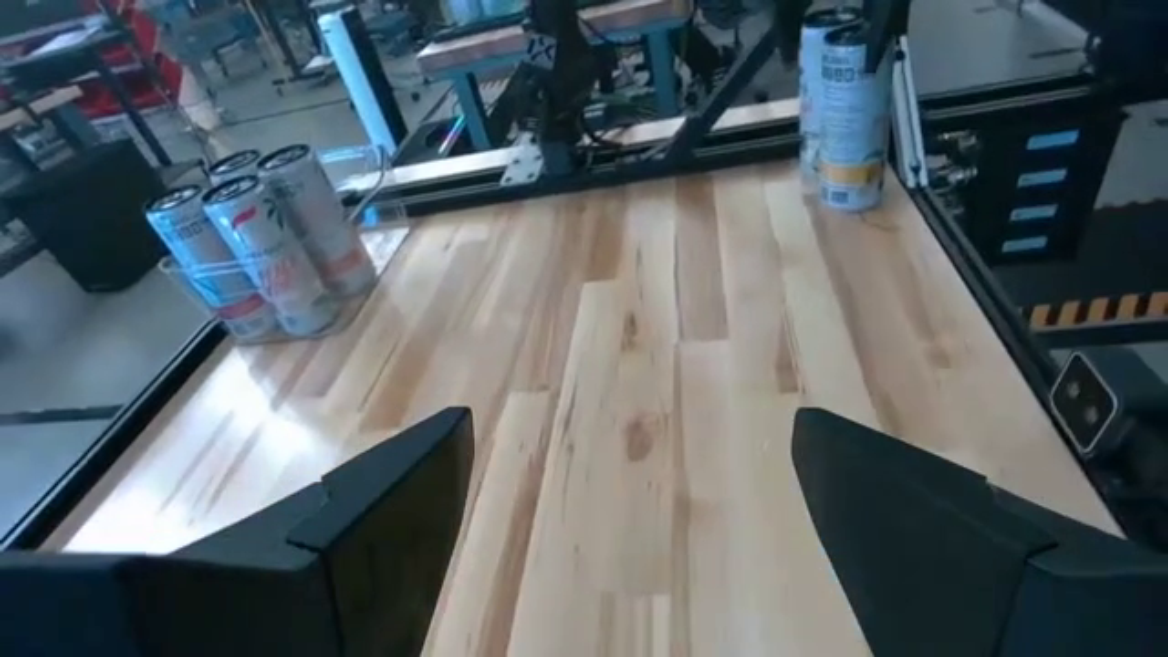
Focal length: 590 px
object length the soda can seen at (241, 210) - 16.0 centimeters
